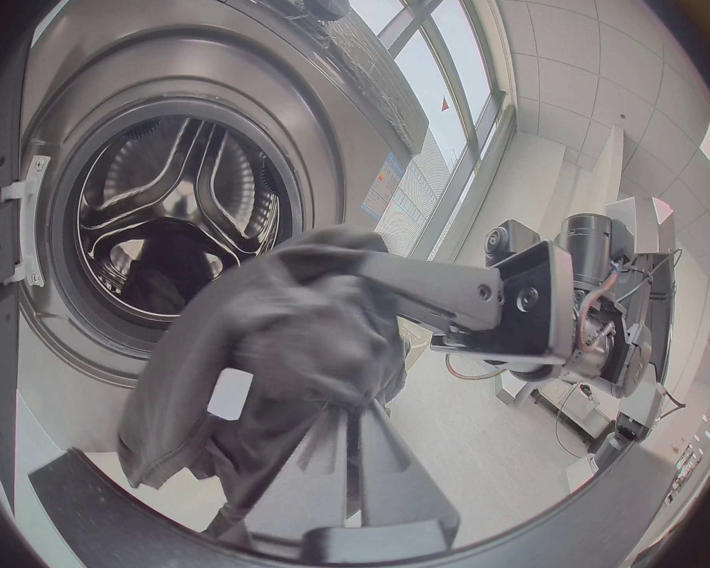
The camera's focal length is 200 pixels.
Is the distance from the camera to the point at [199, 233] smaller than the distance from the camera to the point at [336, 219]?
nope
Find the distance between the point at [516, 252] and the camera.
109 mm
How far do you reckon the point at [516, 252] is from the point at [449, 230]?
2120 mm
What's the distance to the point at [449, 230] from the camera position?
1968 mm
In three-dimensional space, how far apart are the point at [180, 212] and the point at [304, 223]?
323 mm
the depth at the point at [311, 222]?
288 mm
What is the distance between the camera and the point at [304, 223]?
274 mm
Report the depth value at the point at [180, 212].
343 mm
